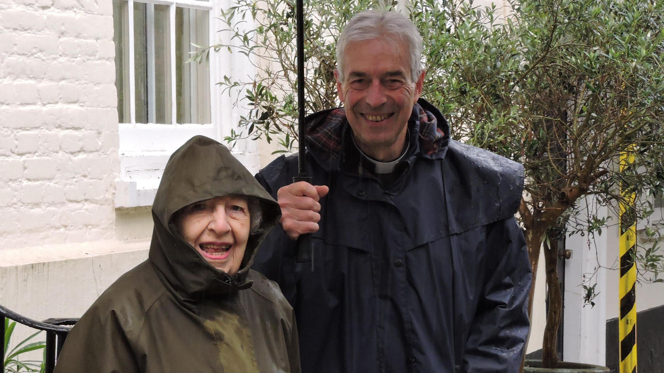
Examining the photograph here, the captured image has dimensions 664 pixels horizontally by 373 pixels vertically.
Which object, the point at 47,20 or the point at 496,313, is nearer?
the point at 496,313

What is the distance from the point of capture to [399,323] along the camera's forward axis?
291 cm

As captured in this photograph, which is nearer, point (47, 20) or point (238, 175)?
point (238, 175)

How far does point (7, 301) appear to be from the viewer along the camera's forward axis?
478cm

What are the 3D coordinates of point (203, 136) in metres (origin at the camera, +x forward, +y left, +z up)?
(2.57, 0.32, 0.13)

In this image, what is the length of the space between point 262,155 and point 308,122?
126 inches

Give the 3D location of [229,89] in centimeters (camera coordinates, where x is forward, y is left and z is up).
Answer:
(610, 61, 58)

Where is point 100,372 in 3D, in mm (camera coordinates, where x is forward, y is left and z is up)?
(2191, 492, -395)

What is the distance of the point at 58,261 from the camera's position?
16.4 feet

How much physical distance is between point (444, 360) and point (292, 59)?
3034mm

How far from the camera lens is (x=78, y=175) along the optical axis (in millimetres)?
5250

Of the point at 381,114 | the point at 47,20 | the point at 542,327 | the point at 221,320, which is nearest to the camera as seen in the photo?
the point at 221,320

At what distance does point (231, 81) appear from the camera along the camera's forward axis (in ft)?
20.3

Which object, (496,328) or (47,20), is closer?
(496,328)

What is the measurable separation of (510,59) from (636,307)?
4179mm

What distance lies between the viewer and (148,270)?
239 cm

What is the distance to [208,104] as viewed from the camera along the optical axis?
6.26m

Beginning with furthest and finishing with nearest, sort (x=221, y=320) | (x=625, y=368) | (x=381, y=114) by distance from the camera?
(x=625, y=368) > (x=381, y=114) > (x=221, y=320)

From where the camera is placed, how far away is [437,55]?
17.5ft

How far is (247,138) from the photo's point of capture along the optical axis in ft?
20.1

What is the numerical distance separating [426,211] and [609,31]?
2.92 meters

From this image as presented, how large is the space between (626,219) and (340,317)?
3721mm

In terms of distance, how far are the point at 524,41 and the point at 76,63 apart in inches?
94.1
